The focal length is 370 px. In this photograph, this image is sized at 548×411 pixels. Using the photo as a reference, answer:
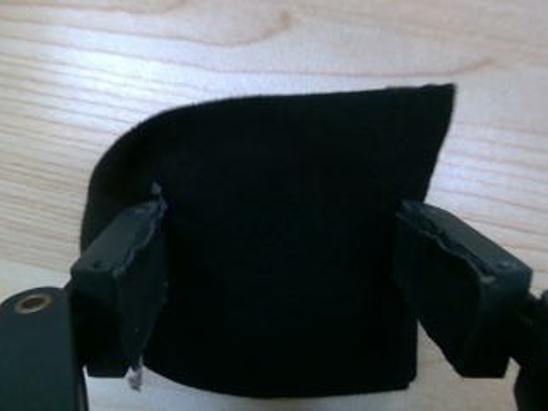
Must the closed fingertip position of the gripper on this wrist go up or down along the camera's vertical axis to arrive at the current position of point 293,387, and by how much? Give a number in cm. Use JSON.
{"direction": "down", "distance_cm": 4.3}

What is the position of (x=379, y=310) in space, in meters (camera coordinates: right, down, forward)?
(0.027, 0.027, 0.096)

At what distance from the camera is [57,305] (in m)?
0.058

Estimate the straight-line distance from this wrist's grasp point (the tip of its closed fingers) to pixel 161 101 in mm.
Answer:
53

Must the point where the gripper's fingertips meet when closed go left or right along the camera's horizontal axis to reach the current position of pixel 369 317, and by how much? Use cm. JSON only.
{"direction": "right", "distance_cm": 2.2}

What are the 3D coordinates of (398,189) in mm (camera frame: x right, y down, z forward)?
(31, -4, 95)

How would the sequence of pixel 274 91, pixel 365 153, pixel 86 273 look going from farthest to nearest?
pixel 274 91
pixel 365 153
pixel 86 273

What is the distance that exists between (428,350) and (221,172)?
0.079 metres

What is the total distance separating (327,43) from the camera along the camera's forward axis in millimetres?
115

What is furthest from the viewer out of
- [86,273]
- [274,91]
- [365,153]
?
[274,91]

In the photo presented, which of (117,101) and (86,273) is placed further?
(117,101)

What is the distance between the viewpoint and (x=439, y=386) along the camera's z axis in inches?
4.66

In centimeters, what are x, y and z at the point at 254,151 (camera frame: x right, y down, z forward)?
(-0.5, -1.3, 9.3)

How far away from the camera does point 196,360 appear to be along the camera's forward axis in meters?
0.099

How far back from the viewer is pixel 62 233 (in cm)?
11.2

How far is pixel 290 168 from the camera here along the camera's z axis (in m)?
0.093

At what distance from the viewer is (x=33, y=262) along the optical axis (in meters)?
0.111

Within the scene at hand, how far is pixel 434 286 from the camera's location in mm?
78

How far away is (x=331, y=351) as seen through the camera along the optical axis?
0.323 ft

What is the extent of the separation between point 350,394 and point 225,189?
6.4 cm

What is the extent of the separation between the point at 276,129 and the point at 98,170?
0.052 meters

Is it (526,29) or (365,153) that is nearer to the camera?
(365,153)

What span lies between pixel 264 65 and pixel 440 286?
7.9 centimetres

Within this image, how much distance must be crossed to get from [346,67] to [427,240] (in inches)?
2.44

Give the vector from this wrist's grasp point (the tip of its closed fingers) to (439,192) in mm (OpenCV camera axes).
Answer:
(49, -10, 6)

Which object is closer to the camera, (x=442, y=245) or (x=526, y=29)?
(x=442, y=245)

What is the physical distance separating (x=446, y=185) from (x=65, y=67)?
123 mm
